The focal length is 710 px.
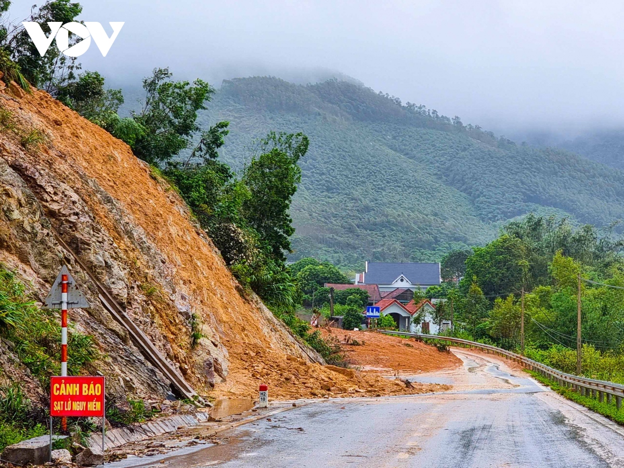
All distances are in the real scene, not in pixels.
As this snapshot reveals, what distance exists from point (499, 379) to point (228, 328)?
17763mm

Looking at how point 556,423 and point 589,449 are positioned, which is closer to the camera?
point 589,449

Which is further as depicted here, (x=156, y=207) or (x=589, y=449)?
(x=156, y=207)

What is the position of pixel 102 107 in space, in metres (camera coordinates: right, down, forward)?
(-10.24, -6.20, 34.53)

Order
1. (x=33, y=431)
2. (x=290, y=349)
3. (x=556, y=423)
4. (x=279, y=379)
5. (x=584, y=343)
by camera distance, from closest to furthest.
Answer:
(x=33, y=431) < (x=556, y=423) < (x=279, y=379) < (x=290, y=349) < (x=584, y=343)

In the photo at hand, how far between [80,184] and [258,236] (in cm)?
1796

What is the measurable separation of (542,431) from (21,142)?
14.7 meters

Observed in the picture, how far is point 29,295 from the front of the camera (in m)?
13.6

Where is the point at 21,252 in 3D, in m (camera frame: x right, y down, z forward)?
(-6.02, 0.38, 14.63)

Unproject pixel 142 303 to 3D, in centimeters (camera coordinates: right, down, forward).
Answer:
(-437, 179, 1820)

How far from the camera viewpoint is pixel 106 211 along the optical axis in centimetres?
2097

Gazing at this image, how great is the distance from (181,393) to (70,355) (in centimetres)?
391

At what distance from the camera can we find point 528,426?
1530 centimetres

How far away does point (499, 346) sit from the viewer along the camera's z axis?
7062 cm

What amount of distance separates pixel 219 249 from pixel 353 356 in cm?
1614

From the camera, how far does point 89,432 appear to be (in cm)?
1094

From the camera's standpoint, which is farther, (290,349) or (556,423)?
(290,349)

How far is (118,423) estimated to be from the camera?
39.0 ft

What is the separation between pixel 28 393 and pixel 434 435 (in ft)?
23.8

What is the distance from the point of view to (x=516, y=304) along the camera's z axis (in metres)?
73.8

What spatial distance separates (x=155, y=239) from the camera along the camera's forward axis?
79.5 feet

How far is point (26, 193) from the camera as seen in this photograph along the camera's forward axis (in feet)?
51.3

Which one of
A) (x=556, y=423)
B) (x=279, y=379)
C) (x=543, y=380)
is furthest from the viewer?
(x=543, y=380)
